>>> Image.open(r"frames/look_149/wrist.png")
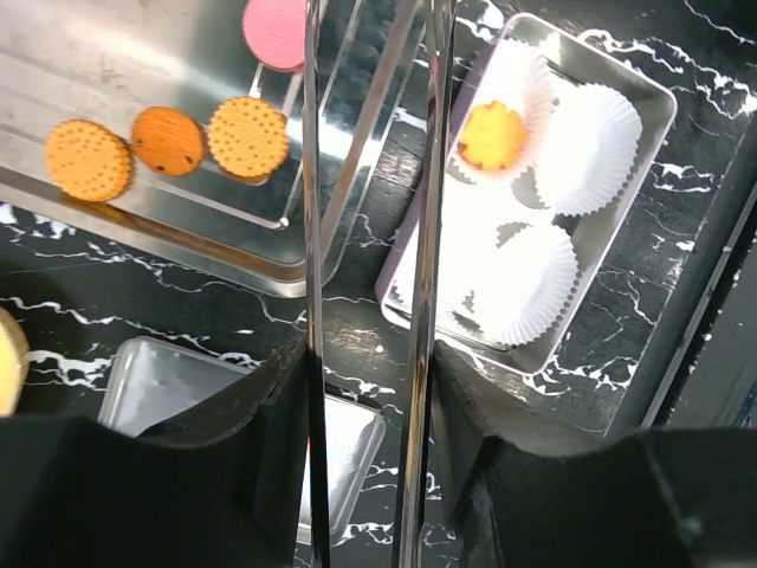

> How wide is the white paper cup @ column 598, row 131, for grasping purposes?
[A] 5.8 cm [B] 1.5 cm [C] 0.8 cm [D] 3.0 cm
A
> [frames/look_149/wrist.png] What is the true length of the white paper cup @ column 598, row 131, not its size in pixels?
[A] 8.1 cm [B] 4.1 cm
A
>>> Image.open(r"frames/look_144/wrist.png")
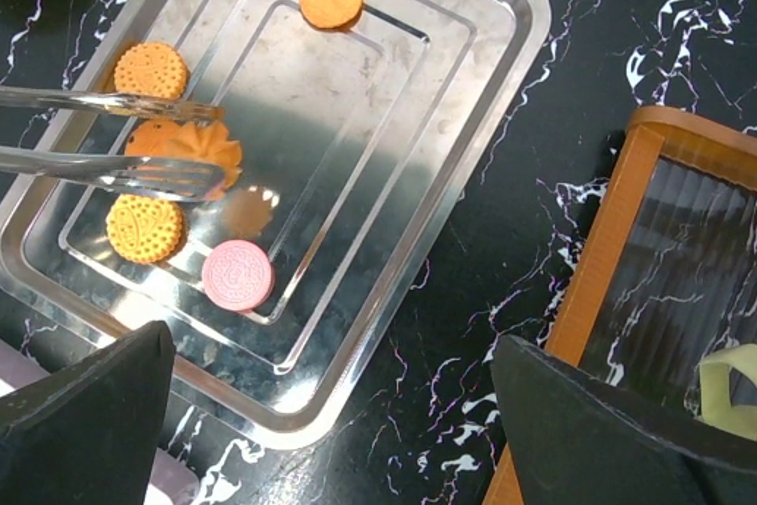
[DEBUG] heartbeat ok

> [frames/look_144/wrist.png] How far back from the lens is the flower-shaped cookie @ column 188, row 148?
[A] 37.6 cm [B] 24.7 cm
A
